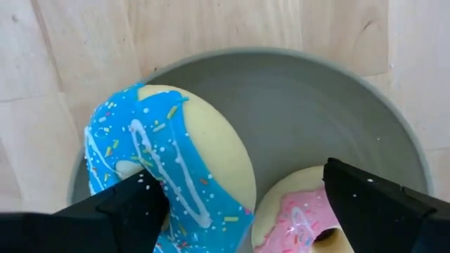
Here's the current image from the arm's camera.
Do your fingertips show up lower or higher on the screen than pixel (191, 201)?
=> higher
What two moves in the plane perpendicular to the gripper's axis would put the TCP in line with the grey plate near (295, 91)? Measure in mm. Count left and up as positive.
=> (-29, 29)
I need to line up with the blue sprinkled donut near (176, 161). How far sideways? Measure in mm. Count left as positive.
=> 28
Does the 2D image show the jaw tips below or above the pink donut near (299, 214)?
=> above
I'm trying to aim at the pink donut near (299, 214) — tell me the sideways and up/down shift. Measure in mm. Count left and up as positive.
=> (-31, -35)
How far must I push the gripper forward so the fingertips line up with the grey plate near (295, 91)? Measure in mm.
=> 31
